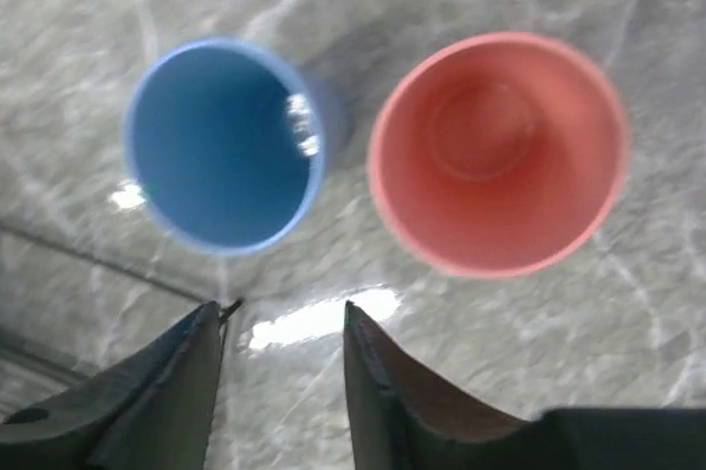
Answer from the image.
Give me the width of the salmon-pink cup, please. About 8.8 centimetres.
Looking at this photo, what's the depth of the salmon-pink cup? About 30.9 centimetres from the camera.
